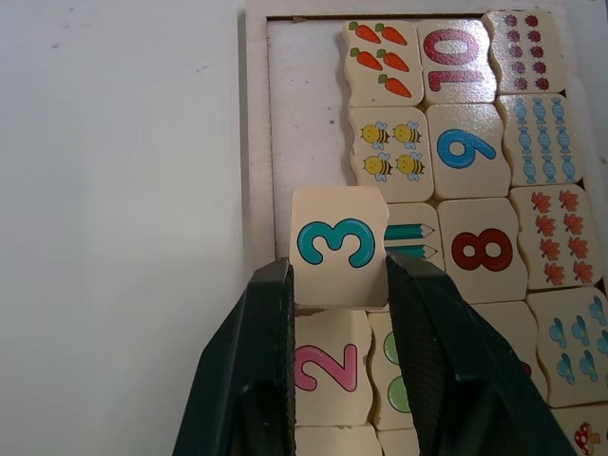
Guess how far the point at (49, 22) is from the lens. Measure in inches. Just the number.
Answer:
5.6
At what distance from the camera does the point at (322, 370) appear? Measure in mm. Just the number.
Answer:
117
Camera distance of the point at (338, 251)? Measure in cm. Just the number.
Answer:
10.0
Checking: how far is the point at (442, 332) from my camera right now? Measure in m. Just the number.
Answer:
0.065
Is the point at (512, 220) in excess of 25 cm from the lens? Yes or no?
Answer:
No.
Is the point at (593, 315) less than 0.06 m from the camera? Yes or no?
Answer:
No.
